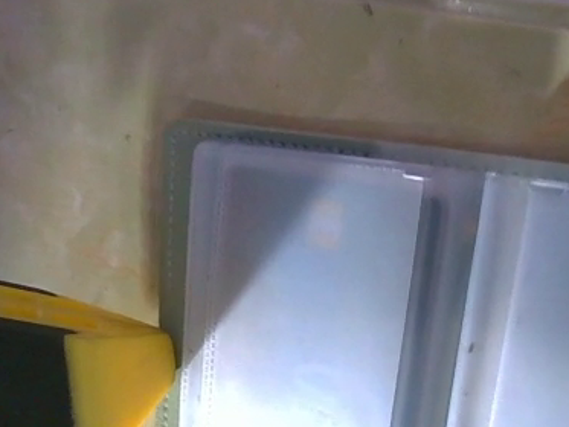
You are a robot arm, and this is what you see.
The spot at pixel (493, 266) is how far from the camera? Report lengths in cm.

11.7

What's the as-the-crow-flies distance from the spot at pixel (475, 202) to the spot at pixel (107, 298)? Report lengths in cm.

11.8

Based on this photo, what's the distance between the spot at pixel (286, 398) and the spot at pixel (212, 77)? Report lengths in cm.

8.4

How far from the spot at pixel (543, 176) is the spot at pixel (493, 266)? Report lengths in cm.

2.1

Taking 7 cm as the threshold, is the spot at pixel (212, 77) beyond it from the camera? (Y/N)

Y

In this picture, how far from the camera is the spot at pixel (107, 298)? Report lengths in cm.

18.6

